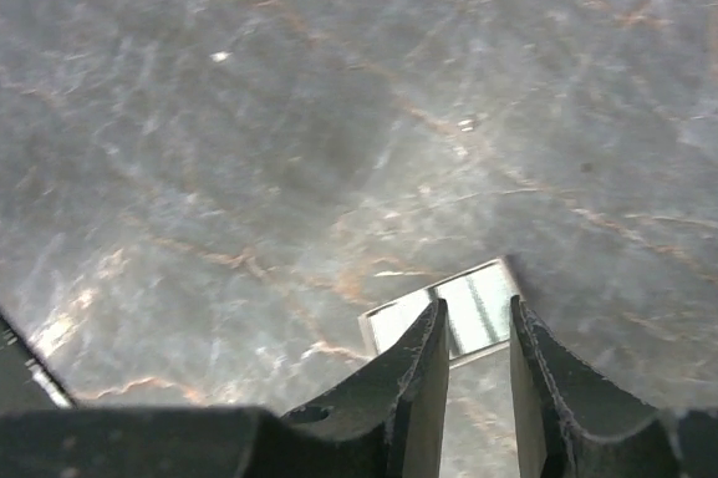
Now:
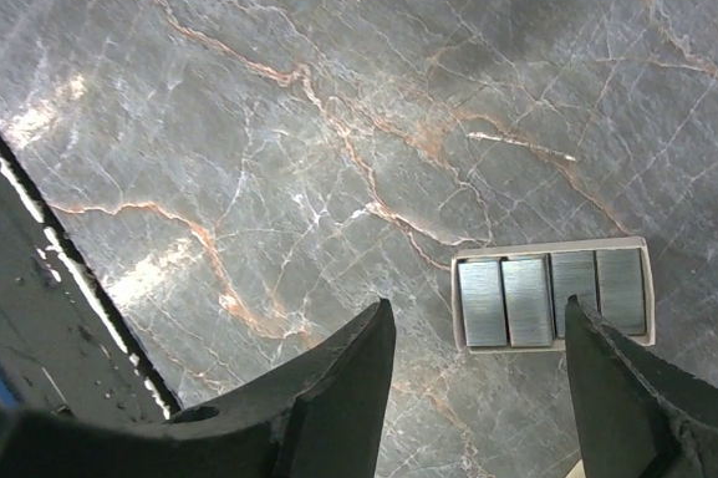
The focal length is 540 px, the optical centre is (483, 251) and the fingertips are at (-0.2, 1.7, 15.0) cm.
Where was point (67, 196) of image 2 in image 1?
[87, 385]
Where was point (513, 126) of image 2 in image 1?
[408, 261]
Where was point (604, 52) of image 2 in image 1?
[461, 192]
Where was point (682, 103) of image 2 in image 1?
[528, 217]
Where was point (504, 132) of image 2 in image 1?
[403, 267]
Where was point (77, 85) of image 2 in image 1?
[86, 297]
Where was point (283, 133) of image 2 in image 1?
[240, 303]
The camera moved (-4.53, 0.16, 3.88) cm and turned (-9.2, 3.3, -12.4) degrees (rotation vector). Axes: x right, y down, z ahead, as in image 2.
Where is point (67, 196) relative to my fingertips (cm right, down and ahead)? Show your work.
Match in image 1: (87, 385)
Lens distortion: small
Without the rotation = (87, 385) rotated by (9.2, -3.3, 12.4) degrees = (32, 207)
Disparity in x = 32 − 67 = -35 px
Pixels from centre = 32 − 483 = -451 px
Depth = (focal length × move right − pixels from centre × move ahead) / disparity = (540 × (-4.53) − (-451) × 3.88) / (-35) = (-2446.2 − (-1749.88)) / (-35) = -696.32 / (-35) = 19.9 cm
Right of the camera ≈ -15.5 cm
Down from the camera ≈ -2.1 cm
Offset = (right, down, depth) − fingertips = (-15.5, -2.1, 19.9) − (-0.2, 1.7, 15.0) = (-15.3, -3.8, 4.9) cm
Would closing now pinch that exact spot? no
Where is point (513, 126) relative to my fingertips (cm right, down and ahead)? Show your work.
Match in image 1: (408, 261)
Lens distortion: small
Without the rotation = (408, 261) rotated by (9.2, -3.3, 12.4) degrees = (384, 154)
Disparity in x = 384 − 513 = -129 px
Pixels from centre = 384 − 483 = -99 px
Depth = (focal length × move right − pixels from centre × move ahead) / disparity = (540 × (-4.53) − (-99) × 3.88) / (-129) = (-2446.2 − (-384.12)) / (-129) = -2062.08 / (-129) = 16.0 cm
Right of the camera = (x − centre x) × depth / focal length = (513 − 483) × 16.0 / 540 = 0.9 cm
Down from the camera = (y − centre y) × depth / focal length = (126 − 251) × 16.0 / 540 = -3.7 cm
Offset = (right, down, depth) − fingertips = (0.9, -3.7, 16.0) − (-0.2, 1.7, 15.0) = (1.1, -5.4, 1.0) cm
Would closing now pinch that exact spot? no
